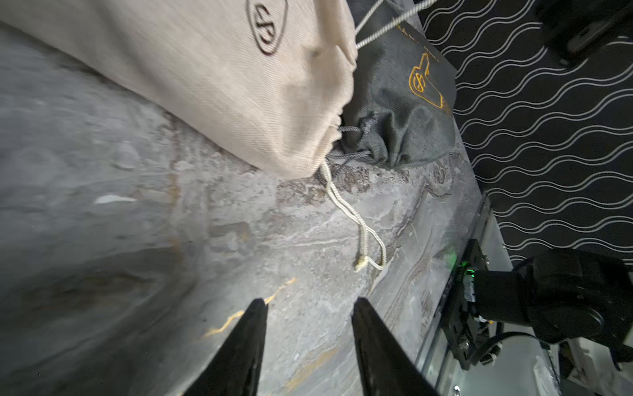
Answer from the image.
### Straight-line distance, gripper fingertips to the beige bag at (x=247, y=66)? Round it.
0.11 m

